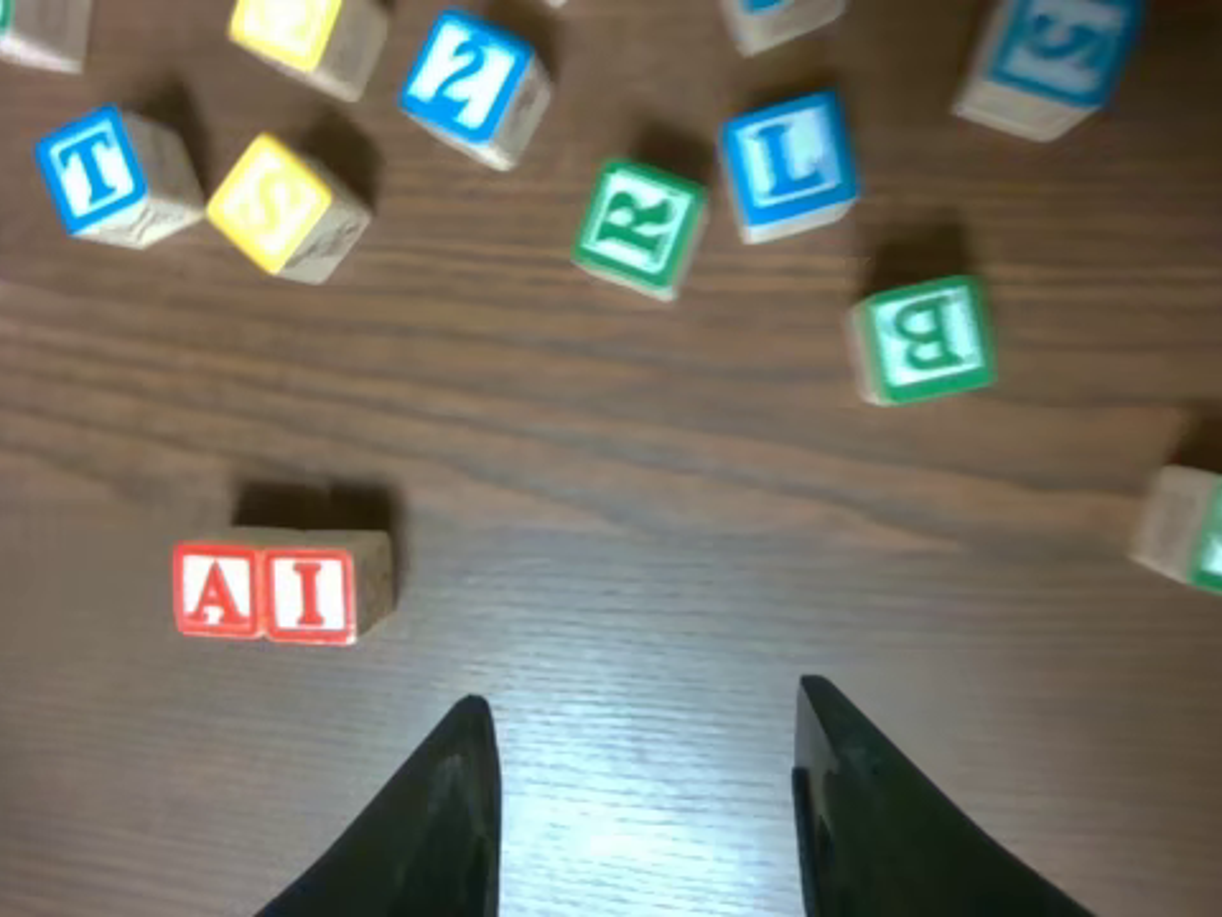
I'd like to know the width of the green block at (645, 215). Report lengths in inches. Just the number.

1.2

Find the distance between the green block at (645, 215) and the camera. Report lengths in inches. Just the number.

9.0

